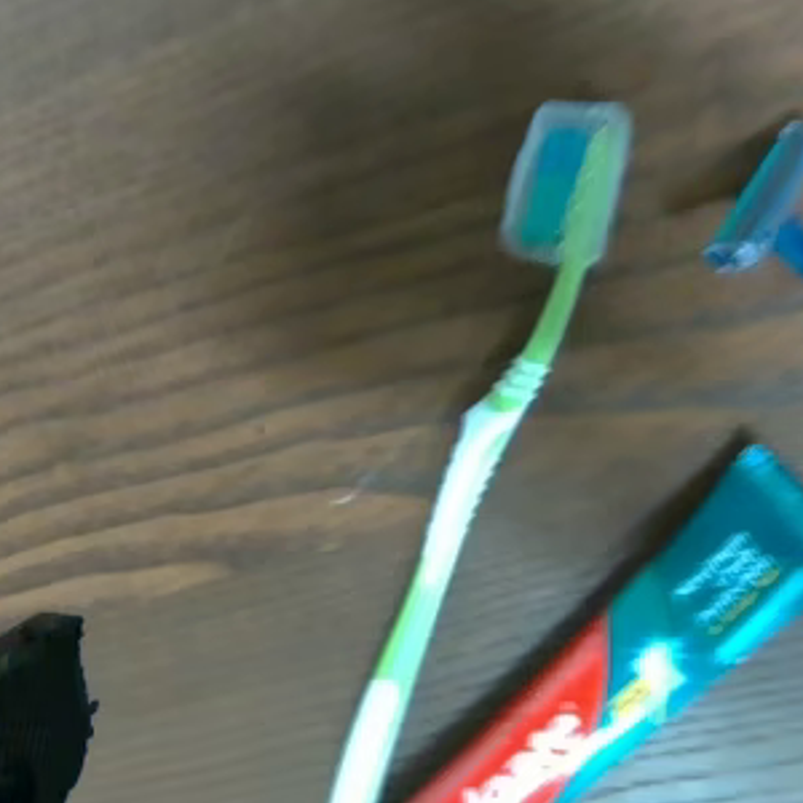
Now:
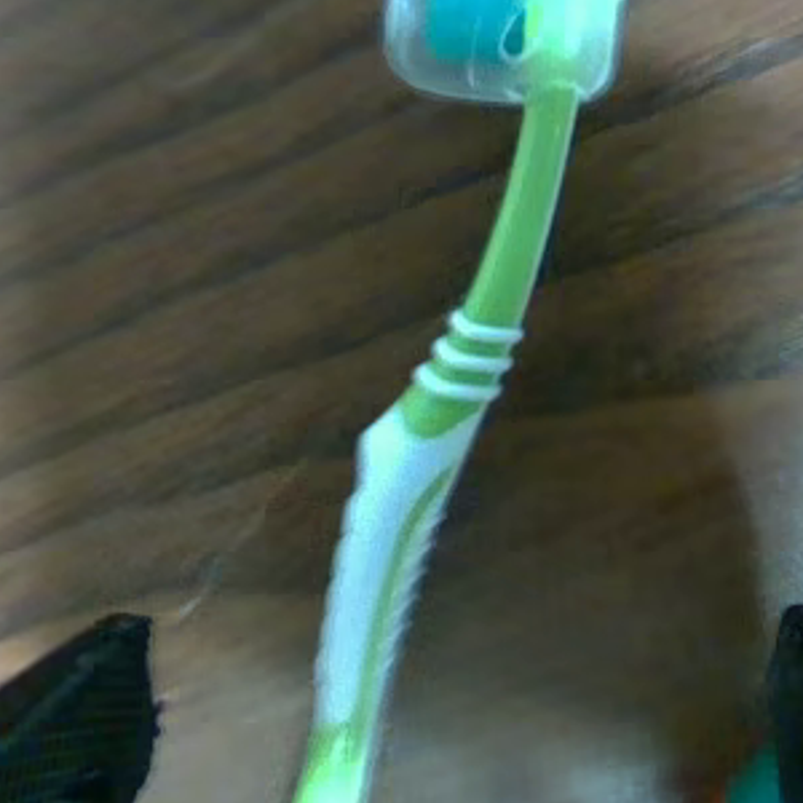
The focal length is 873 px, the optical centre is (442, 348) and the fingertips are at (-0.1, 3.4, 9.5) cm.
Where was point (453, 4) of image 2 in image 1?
[533, 218]
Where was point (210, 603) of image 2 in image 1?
[360, 496]
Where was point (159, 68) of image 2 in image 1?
[387, 223]
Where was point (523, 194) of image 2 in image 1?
[554, 307]
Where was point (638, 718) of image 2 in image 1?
[583, 545]
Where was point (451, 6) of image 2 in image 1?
[532, 219]
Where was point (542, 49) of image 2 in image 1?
[570, 242]
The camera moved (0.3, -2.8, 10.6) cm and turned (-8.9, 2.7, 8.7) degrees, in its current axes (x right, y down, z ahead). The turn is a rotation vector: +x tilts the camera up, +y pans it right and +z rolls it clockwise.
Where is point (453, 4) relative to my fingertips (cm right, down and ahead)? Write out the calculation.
Match in image 1: (533, 218)
Lens distortion: small
Without the rotation = (533, 218) rotated by (8.9, -2.7, -8.7) degrees = (462, 66)
Shift in y = 66 - 4 = 62 px
Pixels from centre = 66 - 348 = -282 px
Depth = (focal length * move down - pixels from centre * move ahead) / shift = (873 * (-2.8) - (-282) * 10.6) / 62 = (-2444.4 - (-2989.2)) / 62 = 544.8 / 62 = 8.8 cm
Right of the camera = (x - centre x) * depth / focal length = (453 - 442) * 8.8 / 873 = 0.1 cm
Down from the camera = (y - centre y) * depth / focal length = (4 - 348) * 8.8 / 873 = -3.5 cm
Offset = (right, down, depth) - fingertips = (0.1, -3.5, 8.8) - (-0.1, 3.4, 9.5) = (0.2, -6.9, -0.7) cm
Between the fingers? no
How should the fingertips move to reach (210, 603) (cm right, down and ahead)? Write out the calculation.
Match in image 1: (360, 496)
Lens distortion: small
Without the rotation = (360, 496) rotated by (8.9, -2.7, -8.7) degrees = (333, 374)
Shift in y = 374 - 603 = -229 px
Pixels from centre = 374 - 348 = 26 px
Depth = (focal length * move down - pixels from centre * move ahead) / shift = (873 * (-2.8) - 26 * 10.6) / (-229) = (-2444.4 - 275.6) / (-229) = -2720 / (-229) = 11.9 cm
Right of the camera = (x - centre x) * depth / focal length = (210 - 442) * 11.9 / 873 = -3.2 cm
Down from the camera = (y - centre y) * depth / focal length = (603 - 348) * 11.9 / 873 = 3.5 cm
Offset = (right, down, depth) - fingertips = (-3.2, 3.5, 11.9) - (-0.1, 3.4, 9.5) = (-3.1, 0.1, 2.4) cm
Between the fingers? no
